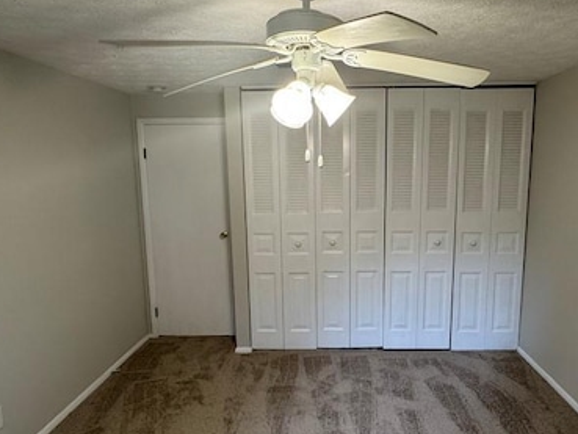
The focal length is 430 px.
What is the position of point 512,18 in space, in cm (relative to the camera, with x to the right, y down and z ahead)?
(94, -83, 172)

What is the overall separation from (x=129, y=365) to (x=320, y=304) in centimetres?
154

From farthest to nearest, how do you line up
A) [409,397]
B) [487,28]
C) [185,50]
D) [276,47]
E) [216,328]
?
[216,328], [409,397], [185,50], [487,28], [276,47]

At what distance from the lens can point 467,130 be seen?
315 centimetres

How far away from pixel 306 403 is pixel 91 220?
189 cm

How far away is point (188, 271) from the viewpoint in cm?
382

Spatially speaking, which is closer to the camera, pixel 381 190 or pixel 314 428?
pixel 314 428

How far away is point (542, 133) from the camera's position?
9.74 ft

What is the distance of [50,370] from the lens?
2634 mm

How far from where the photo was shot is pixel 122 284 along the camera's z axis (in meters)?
3.46

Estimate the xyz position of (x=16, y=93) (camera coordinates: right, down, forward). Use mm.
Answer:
(-1398, -639, 2396)

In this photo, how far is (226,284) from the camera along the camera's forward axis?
3.80m

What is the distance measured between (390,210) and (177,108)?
6.26 ft

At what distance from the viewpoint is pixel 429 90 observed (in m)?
3.12

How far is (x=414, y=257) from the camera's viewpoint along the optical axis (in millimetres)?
3339

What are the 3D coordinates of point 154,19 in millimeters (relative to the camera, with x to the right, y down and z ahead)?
(-530, -794, 1812)

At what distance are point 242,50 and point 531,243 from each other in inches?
98.4

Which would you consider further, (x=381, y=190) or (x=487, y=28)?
(x=381, y=190)

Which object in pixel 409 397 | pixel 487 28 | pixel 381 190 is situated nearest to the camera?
pixel 487 28

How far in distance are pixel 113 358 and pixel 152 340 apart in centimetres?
54

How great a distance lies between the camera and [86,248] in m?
2.98

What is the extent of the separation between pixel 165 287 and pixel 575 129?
337 centimetres
